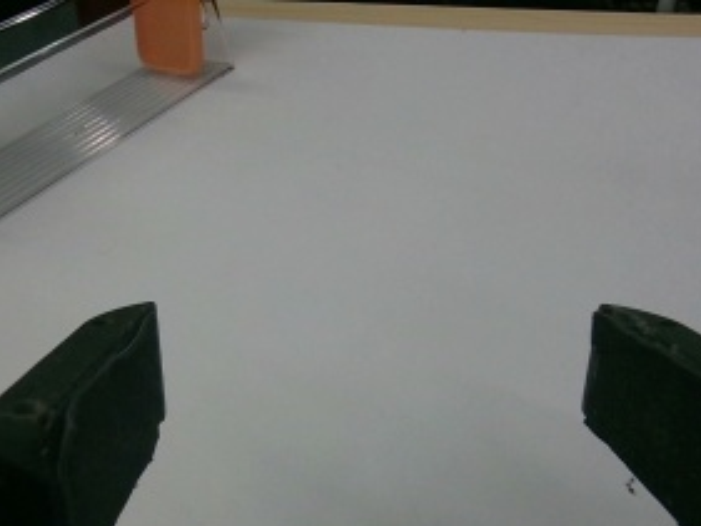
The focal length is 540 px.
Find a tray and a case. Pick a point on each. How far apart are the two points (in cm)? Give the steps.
Tray: at (11, 138), depth ≈ 41.5 cm
Case: at (170, 36), depth ≈ 41.0 cm
Gap in the image plane ≈ 14.6 cm
Depth gap = 41.5 - 41.0 = 0.5 cm
Total distance = sqrt(gap in the image plane^2 + depth gap^2) = sqrt(14.6^2 + 0.5^2) = 14.6 cm
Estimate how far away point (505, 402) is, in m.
0.183
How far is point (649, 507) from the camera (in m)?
0.152
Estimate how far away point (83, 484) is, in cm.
6.7
